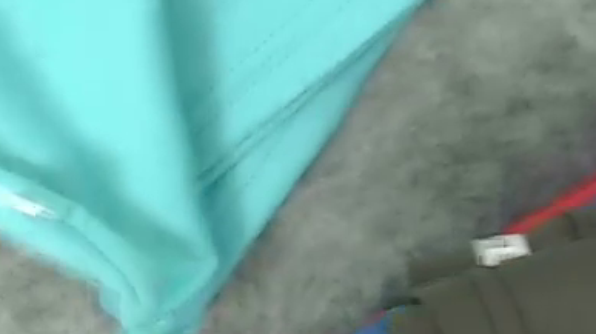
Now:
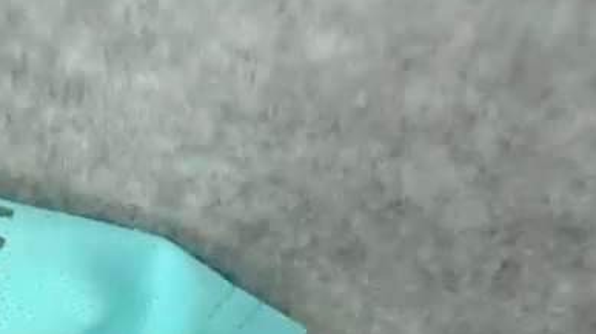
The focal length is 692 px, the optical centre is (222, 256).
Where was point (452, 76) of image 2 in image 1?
out of view
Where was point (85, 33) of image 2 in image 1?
out of view
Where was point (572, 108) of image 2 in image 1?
out of view
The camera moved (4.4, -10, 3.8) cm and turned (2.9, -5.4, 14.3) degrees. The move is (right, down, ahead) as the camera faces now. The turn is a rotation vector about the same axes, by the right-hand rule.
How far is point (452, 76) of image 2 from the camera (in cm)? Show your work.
Match in image 1: out of view, so can't triangulate
Depth by eye ≈ 13.1 cm
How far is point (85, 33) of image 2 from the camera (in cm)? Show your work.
Match in image 1: out of view, so can't triangulate
Depth by eye ≈ 12.6 cm
